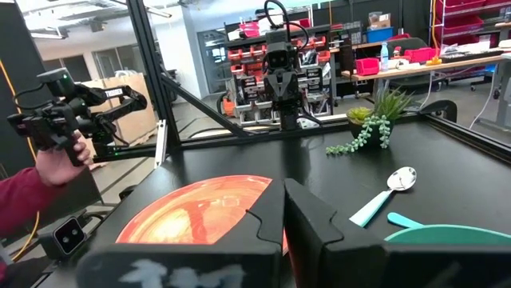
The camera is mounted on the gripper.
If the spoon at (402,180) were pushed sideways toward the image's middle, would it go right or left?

left

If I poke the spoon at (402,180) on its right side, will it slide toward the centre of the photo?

yes

